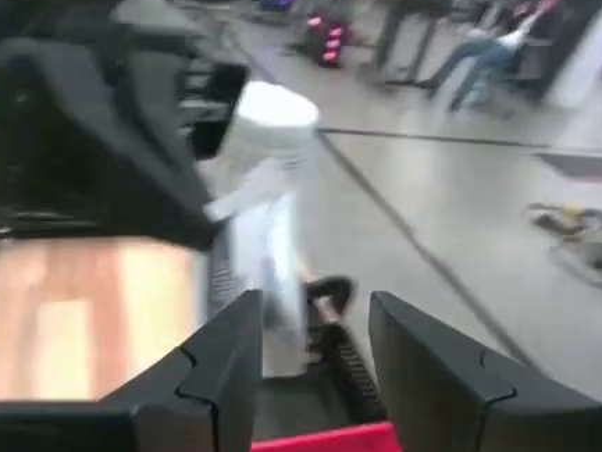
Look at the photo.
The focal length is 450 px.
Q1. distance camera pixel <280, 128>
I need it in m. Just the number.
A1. 0.427

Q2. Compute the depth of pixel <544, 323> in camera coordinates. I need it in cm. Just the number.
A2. 212.2

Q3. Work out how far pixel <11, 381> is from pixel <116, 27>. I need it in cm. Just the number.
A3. 33.1

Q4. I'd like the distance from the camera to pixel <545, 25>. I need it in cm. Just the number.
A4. 460.2

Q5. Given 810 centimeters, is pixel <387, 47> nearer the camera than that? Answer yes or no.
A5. yes

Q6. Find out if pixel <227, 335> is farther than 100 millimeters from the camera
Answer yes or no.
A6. no

